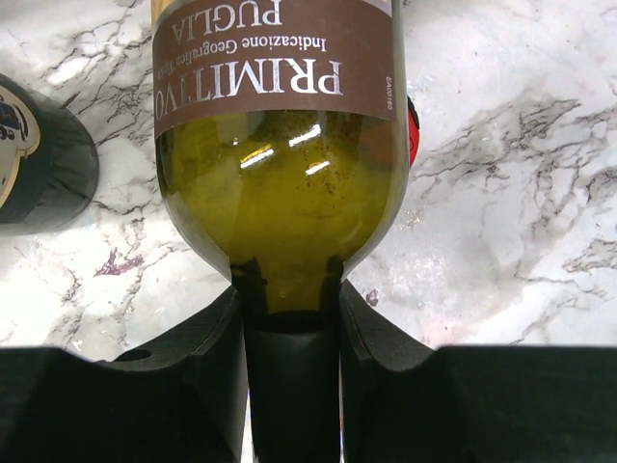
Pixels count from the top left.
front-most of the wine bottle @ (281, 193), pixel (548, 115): the wine bottle @ (281, 193)
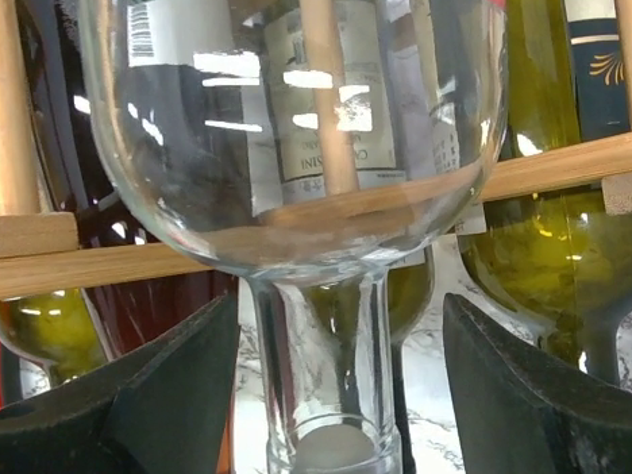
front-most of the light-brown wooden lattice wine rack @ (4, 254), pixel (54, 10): the light-brown wooden lattice wine rack @ (4, 254)
